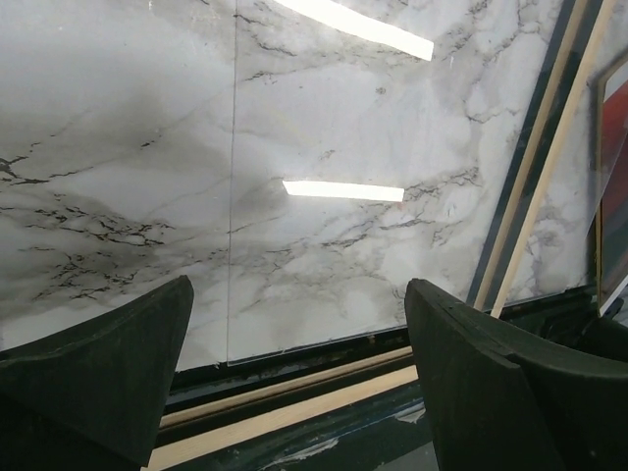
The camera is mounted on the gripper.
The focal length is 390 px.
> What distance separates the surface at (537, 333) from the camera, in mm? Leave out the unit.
415
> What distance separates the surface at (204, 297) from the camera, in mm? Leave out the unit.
185
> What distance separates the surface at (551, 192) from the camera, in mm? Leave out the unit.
323
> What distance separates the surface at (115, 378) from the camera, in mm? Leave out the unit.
91
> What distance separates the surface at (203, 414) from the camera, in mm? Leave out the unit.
201
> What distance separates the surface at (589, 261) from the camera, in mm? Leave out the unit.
422
